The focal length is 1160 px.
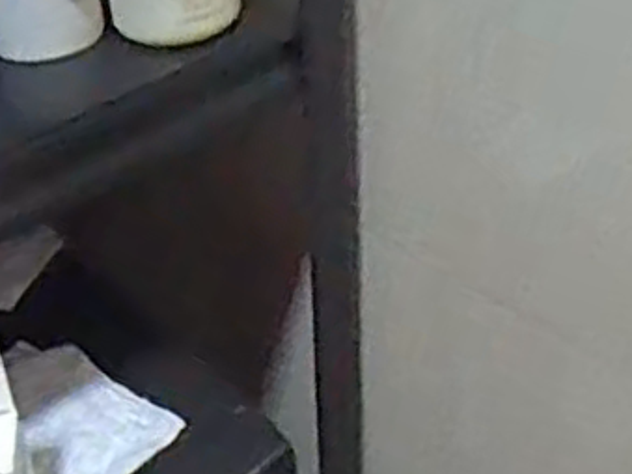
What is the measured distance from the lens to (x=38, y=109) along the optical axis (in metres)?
0.66

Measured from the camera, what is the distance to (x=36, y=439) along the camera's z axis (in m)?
0.74

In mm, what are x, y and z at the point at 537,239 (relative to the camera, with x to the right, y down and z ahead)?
(136, 1, 731)

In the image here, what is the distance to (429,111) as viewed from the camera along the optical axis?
73.8 centimetres

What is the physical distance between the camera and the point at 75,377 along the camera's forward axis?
30.72 inches

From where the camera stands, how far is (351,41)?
733mm

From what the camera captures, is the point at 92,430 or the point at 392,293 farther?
the point at 392,293

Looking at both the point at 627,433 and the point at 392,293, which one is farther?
the point at 392,293

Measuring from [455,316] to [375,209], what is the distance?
0.09 meters

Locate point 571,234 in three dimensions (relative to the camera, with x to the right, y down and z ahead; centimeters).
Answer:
(15.3, -0.2, 71.3)

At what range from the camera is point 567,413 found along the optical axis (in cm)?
75.4

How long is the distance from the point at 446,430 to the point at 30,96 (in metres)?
0.37

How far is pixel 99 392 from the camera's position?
0.77 m

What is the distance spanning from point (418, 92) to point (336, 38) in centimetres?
6.9

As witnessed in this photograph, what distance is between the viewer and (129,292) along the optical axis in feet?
2.60

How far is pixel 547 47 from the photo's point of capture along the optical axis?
26.45 inches

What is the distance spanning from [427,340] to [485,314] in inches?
2.24

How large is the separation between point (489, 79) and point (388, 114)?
0.08 m

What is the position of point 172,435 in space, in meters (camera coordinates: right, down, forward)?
(-0.092, 0.127, 0.742)

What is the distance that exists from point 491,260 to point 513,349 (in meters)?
0.06
